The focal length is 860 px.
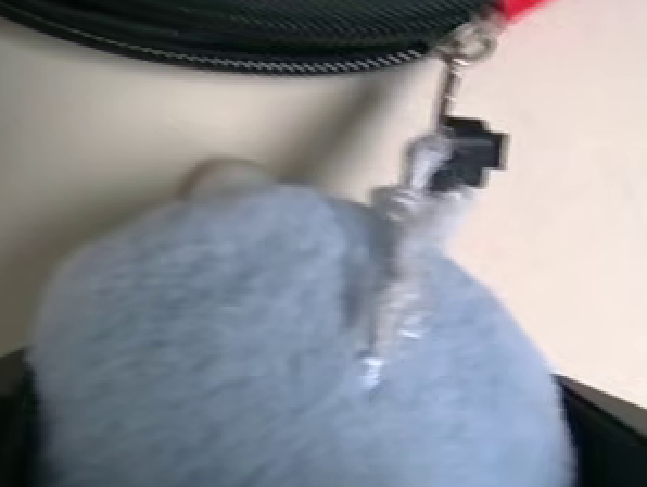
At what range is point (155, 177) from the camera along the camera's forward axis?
5.59 inches

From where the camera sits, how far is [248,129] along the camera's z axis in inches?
5.71

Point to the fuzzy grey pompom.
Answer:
(287, 472)

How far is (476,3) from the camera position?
14.4cm

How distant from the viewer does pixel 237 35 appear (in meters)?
0.138

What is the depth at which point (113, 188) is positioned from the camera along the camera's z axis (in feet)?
0.461

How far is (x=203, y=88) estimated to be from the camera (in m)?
0.144

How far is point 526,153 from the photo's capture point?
154 millimetres

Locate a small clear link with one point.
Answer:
(417, 231)

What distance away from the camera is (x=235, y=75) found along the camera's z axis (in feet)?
0.474
